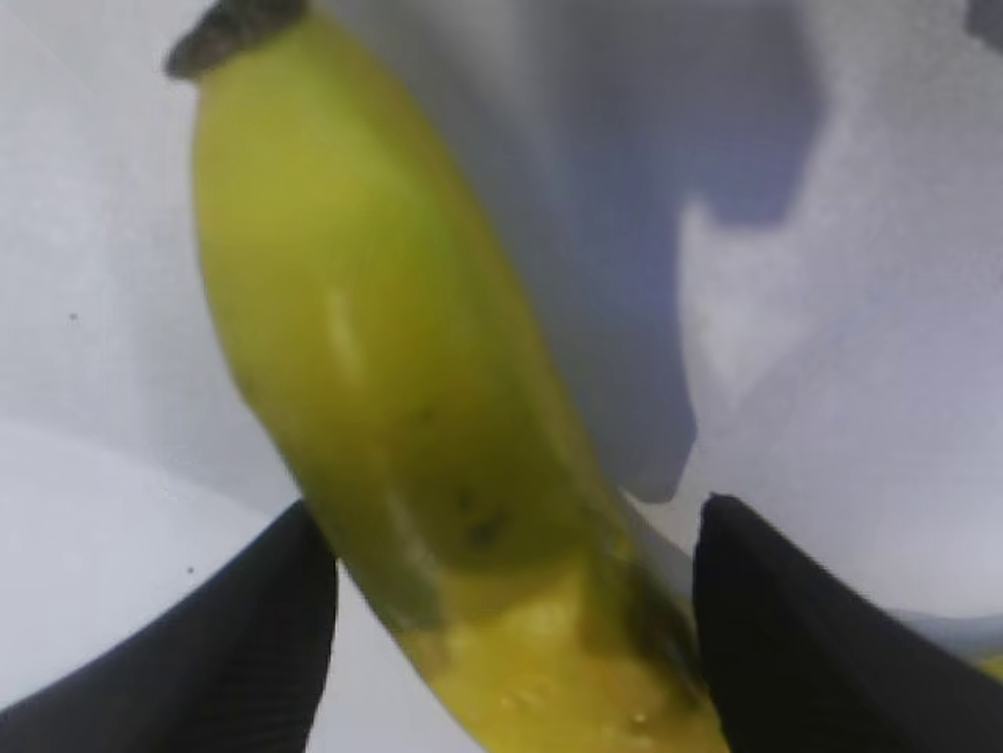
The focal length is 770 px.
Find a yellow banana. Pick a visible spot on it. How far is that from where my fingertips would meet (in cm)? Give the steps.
Where the fingertips would meet: at (517, 554), depth ≈ 12.0 cm
Yellow banana: at (384, 352), depth ≈ 7.4 cm
Forward = object depth - fingertip depth = 7.4 - 12.0 = -4.6 cm
Right of the fingertips ≈ -1.4 cm
Down from the fingertips ≈ -3.2 cm
Total distance = sqrt(forward^2 + right^2 + down^2) = sqrt((-4.6)^2 + (-1.4)^2 + (-3.2)^2) = 5.8 cm
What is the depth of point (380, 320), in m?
0.073
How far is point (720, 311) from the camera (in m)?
0.112
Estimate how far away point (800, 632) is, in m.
0.084
